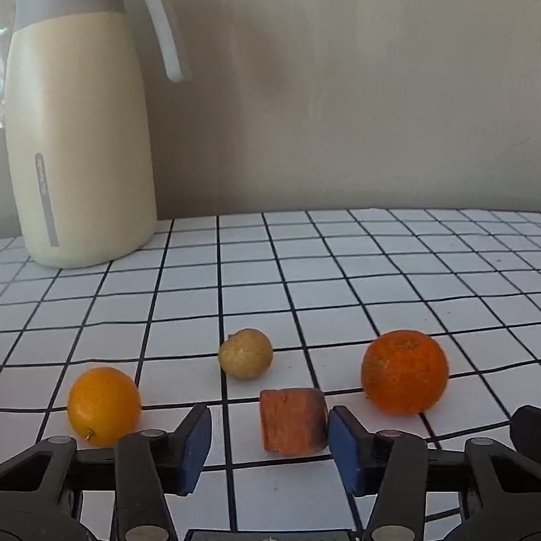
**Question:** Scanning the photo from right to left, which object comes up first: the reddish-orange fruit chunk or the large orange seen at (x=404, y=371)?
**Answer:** The large orange

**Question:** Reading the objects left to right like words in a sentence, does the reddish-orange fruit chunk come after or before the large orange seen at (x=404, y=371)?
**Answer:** Before

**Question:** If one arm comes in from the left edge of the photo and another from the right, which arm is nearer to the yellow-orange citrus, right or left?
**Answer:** Left

